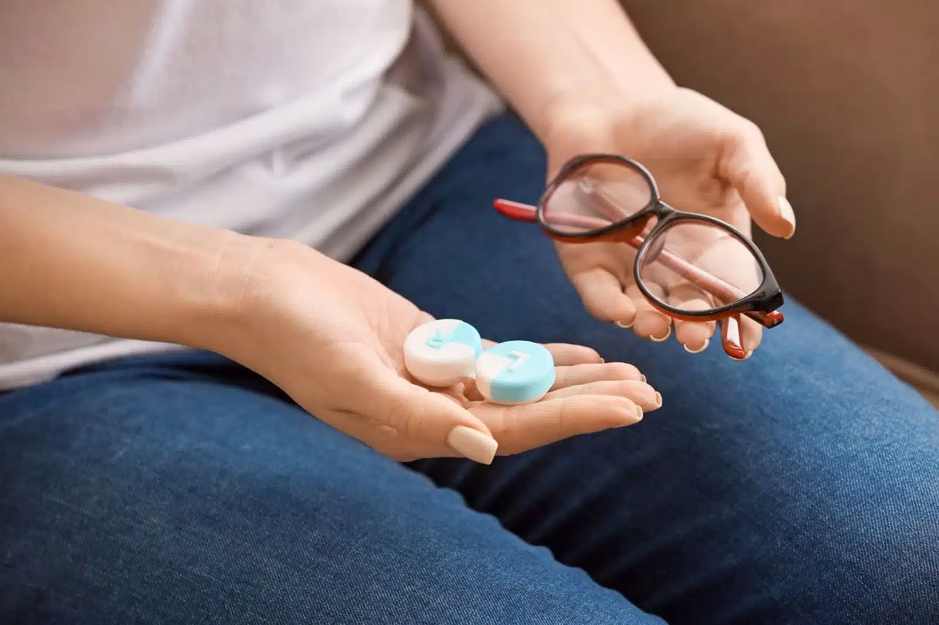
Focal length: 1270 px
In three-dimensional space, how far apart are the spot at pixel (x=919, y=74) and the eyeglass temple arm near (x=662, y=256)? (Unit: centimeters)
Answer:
17.8
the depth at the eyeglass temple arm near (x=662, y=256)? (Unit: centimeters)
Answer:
56.1
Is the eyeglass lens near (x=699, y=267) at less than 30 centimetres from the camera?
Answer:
No.
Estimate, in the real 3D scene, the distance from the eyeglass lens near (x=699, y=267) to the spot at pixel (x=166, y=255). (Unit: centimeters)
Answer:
22.4
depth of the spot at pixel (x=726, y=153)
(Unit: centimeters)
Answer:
54.7
